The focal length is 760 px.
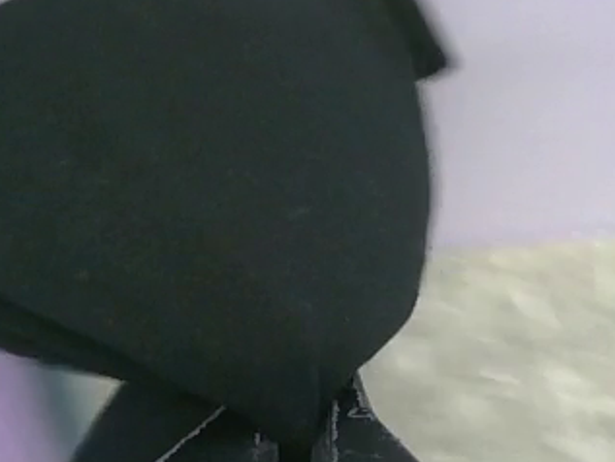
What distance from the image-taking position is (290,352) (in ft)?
0.413

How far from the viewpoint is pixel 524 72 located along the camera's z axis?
0.355 meters

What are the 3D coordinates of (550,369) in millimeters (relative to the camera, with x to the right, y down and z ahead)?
(167, 96, 511)

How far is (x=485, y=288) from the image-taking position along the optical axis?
0.527m

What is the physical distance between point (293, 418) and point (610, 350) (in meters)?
0.481

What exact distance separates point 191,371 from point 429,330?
401 mm

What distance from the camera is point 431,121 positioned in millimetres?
380

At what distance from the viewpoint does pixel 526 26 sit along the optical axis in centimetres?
32.2

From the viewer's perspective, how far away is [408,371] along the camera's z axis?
0.489 meters

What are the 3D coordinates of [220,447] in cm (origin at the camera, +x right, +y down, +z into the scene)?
(-1.1, 2.7, 9.3)

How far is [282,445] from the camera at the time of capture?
3.70 inches

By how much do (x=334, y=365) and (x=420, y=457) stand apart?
36.8 centimetres

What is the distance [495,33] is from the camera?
0.323 metres

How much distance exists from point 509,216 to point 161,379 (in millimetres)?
419

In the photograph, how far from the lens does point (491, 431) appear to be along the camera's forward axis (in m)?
0.485

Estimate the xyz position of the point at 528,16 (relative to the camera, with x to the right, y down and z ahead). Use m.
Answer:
(0.092, -0.089, 0.315)
